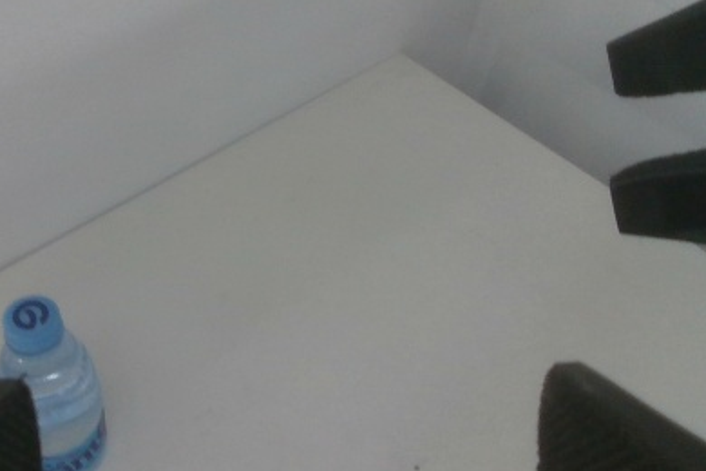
* **the blue cap left-right relation to gripper:** Left.
* **the bottle offset left or right:** 12.7 cm to the left.
* **the blue cap depth:** 47.5 cm.
